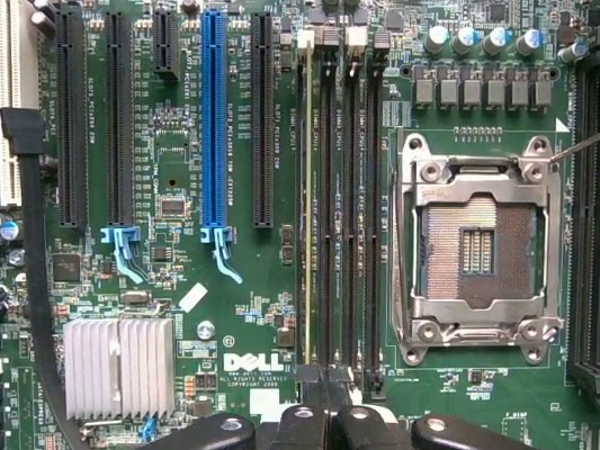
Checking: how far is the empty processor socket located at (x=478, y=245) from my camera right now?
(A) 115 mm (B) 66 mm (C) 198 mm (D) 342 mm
(C)
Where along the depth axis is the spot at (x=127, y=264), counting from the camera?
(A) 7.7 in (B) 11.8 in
(A)
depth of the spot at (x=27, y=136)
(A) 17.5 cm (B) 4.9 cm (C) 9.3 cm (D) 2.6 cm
(A)
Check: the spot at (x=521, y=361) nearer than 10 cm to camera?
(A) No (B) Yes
(A)
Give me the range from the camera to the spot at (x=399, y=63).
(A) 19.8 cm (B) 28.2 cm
(A)
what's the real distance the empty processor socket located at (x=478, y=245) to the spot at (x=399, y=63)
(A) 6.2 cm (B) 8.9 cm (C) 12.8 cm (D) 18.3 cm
(B)
